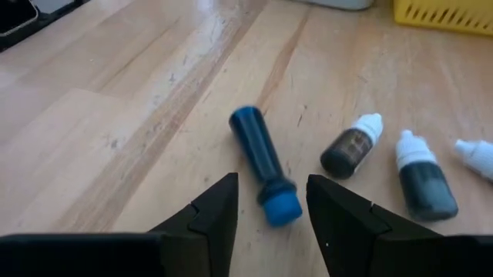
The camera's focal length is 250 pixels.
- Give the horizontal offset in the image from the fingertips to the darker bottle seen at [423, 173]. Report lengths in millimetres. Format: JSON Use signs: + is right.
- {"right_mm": 72}
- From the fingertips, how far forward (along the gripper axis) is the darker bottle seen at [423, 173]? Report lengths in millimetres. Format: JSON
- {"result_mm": 7}
